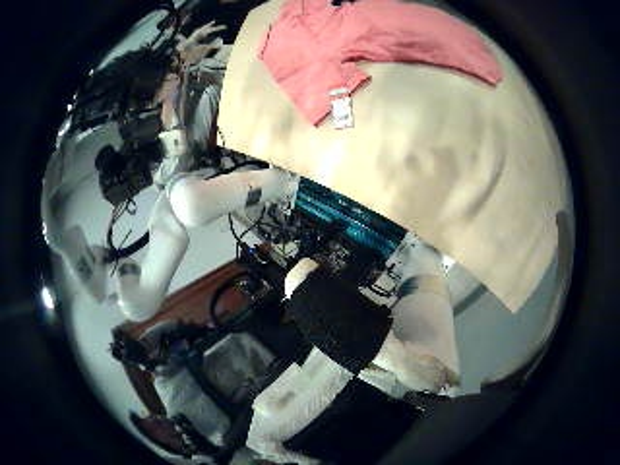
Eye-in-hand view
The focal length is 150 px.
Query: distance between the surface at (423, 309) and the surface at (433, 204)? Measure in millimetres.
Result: 183 millimetres.
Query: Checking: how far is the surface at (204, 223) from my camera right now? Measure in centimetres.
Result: 27.4 centimetres.
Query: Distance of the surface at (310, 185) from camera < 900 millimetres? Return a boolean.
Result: True
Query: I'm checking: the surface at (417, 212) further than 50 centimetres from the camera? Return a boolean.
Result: False
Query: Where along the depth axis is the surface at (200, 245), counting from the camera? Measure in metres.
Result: 1.654 metres.
